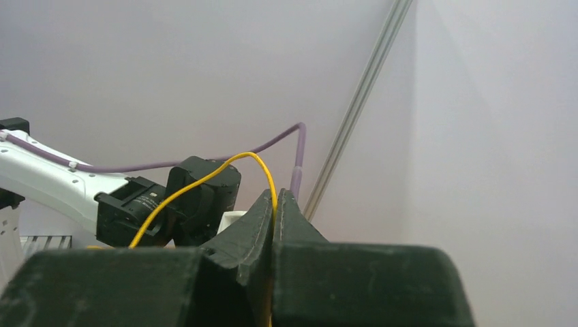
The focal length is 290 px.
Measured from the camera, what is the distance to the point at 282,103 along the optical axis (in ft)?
2.738

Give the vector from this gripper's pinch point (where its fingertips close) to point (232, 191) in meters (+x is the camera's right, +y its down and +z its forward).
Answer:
(-0.049, 0.012, 0.147)

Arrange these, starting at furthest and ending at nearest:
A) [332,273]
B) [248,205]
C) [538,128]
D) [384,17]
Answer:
[248,205] > [384,17] > [538,128] > [332,273]

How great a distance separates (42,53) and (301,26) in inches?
22.36

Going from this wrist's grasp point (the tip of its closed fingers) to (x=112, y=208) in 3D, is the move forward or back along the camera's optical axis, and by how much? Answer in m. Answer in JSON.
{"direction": "forward", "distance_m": 0.155}

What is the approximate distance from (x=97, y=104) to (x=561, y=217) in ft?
3.059

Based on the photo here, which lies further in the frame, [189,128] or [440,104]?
[189,128]

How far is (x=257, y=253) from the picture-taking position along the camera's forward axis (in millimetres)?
75

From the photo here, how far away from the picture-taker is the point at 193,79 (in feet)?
2.333

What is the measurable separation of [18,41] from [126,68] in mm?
183

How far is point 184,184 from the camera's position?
0.291 metres

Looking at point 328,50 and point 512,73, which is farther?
point 328,50

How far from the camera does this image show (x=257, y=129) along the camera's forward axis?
846mm

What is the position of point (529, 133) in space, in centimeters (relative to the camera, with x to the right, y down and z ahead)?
(44.7, -5.3, 53.0)

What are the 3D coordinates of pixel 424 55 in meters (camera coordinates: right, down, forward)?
(0.353, -0.270, 0.738)

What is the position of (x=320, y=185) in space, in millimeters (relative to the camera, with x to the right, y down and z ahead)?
(122, 84, 1037)

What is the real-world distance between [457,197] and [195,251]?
0.713m

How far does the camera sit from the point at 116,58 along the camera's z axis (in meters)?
0.631

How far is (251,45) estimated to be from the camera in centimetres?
72.2

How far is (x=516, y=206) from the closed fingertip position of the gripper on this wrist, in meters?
0.585

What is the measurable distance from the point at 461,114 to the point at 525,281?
0.344 metres

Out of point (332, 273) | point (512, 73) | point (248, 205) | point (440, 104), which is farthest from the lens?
point (248, 205)

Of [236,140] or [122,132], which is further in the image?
[236,140]

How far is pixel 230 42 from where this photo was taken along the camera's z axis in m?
0.702

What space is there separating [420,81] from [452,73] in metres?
0.083

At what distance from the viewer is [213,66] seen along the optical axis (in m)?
0.713

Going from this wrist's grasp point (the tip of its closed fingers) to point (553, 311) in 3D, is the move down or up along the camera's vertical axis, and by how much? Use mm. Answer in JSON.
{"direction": "down", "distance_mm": 229}
